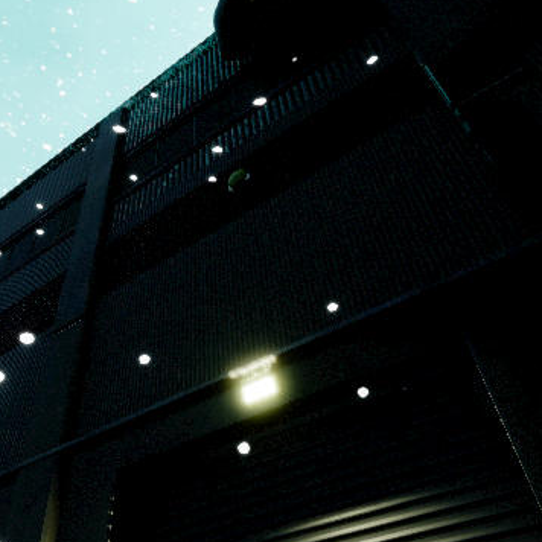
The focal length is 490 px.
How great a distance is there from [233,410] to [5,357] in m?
6.73

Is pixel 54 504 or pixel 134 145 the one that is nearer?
pixel 54 504

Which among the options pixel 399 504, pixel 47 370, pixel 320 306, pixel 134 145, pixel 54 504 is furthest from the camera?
pixel 134 145

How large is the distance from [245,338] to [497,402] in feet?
10.6

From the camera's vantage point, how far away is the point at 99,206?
11.1 metres

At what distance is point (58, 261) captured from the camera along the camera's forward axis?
11.3 meters

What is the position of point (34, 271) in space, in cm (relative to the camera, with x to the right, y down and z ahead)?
(-587, 0, 1181)

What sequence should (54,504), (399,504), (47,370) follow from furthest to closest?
(47,370)
(54,504)
(399,504)

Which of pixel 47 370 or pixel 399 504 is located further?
pixel 47 370

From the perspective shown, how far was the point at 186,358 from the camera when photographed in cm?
710

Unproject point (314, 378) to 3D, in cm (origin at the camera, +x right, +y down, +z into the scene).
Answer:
(49, 124, 571)

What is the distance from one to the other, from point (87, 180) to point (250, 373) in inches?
336

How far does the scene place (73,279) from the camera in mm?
9939

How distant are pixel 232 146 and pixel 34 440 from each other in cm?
626

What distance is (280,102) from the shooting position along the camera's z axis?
9.36 meters

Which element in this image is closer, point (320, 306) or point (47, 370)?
point (320, 306)

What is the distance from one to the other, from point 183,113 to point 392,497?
9.69 metres

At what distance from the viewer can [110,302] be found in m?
9.08

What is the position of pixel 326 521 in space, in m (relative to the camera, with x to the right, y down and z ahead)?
(0.56, 2.59, 5.14)

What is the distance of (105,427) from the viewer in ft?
22.7

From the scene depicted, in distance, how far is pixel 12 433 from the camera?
340 inches

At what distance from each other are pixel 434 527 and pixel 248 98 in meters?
8.71

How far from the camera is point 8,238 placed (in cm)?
1414
